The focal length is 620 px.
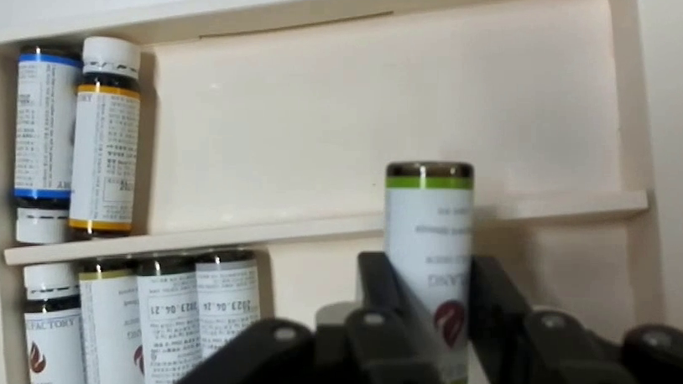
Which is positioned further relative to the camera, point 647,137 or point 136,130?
point 136,130

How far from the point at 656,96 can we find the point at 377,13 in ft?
0.348

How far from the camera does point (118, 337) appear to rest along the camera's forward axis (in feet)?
0.773

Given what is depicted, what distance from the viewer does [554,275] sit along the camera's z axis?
241 mm

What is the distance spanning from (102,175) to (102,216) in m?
0.016

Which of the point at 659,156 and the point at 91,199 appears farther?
the point at 91,199

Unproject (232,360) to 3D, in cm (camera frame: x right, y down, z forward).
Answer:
(-2.0, 3.0, 10.8)

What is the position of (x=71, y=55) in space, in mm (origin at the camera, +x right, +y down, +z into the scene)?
(-107, -54, 245)

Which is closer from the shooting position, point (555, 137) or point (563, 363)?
point (563, 363)

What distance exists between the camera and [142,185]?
0.258 metres

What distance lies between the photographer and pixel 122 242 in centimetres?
23.4

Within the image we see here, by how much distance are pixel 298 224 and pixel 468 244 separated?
8.0cm

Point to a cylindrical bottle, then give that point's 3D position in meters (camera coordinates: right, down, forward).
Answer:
(428, 249), at (0.022, 0.015, 0.159)

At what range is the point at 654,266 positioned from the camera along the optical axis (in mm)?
218

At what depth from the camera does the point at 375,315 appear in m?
0.127

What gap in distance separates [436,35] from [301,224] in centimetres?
9.2

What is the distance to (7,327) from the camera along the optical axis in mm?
237

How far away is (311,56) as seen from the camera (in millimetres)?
253
